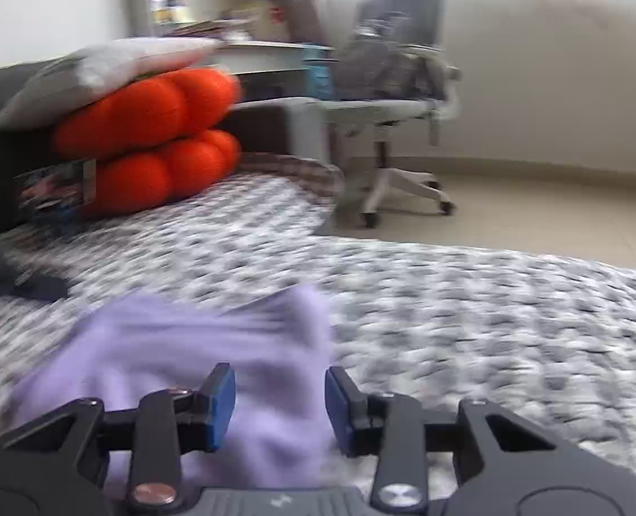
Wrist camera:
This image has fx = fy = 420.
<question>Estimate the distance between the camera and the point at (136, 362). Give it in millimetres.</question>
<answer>232 mm</answer>
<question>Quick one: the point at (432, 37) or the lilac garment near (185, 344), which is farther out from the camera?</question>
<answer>the point at (432, 37)</answer>
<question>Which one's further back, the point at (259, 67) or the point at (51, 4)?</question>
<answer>the point at (259, 67)</answer>
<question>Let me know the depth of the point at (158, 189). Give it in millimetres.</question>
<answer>672 mm</answer>
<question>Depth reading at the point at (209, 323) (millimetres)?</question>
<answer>264 mm</answer>
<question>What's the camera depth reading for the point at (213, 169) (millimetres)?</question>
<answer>742 mm</answer>
